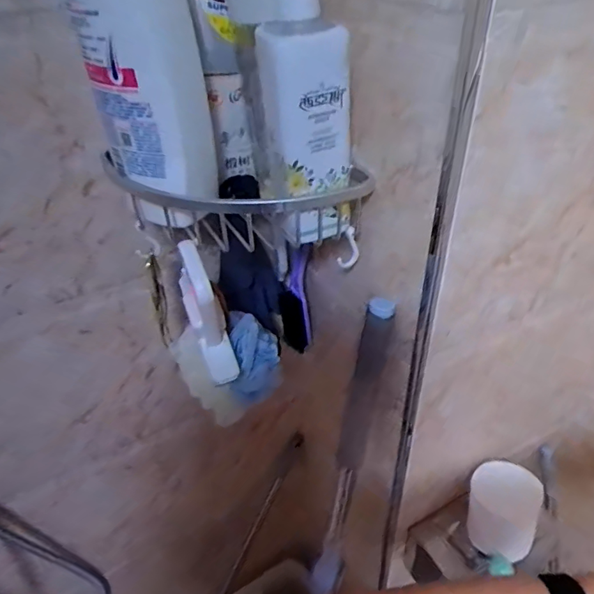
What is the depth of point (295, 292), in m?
0.643
